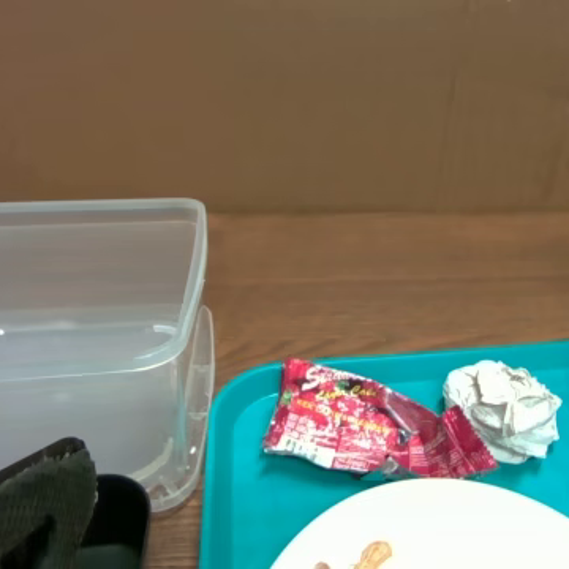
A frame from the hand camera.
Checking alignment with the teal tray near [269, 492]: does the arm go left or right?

Left

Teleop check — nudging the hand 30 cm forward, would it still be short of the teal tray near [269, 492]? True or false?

False

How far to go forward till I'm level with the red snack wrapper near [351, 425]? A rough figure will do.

17 cm

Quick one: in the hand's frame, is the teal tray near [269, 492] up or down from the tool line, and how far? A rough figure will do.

15 cm down

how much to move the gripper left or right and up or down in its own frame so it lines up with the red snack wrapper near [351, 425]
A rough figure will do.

1 cm to the right and 14 cm down

